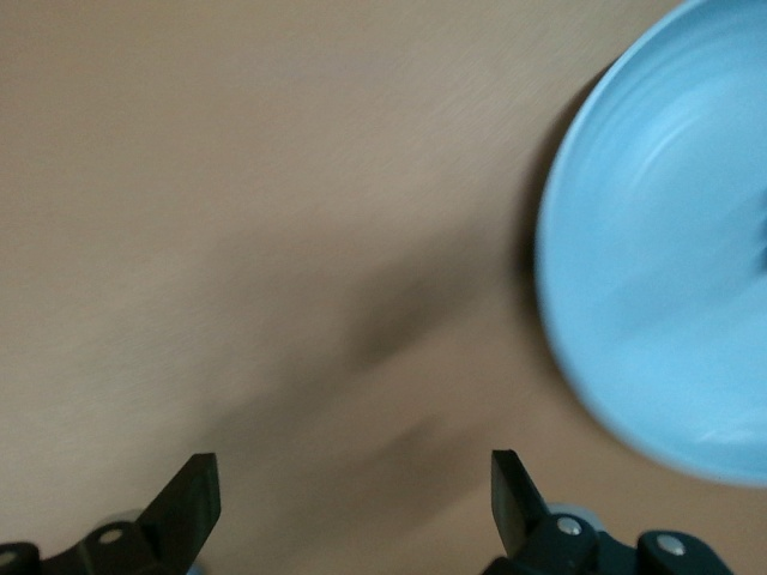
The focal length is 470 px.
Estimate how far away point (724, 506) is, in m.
0.218
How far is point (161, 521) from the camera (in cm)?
11.3
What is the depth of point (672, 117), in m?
0.186
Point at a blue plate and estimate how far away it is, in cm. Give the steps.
Location: (647, 300)
Endpoints: (651, 28), (651, 455)
Apparent size = 455 − 28 = 427 px
Actual size ≈ 16.3 cm
Distance = focal length × actual size ÷ apparent size = 470 × 16.3 ÷ 427 = 17.9 cm
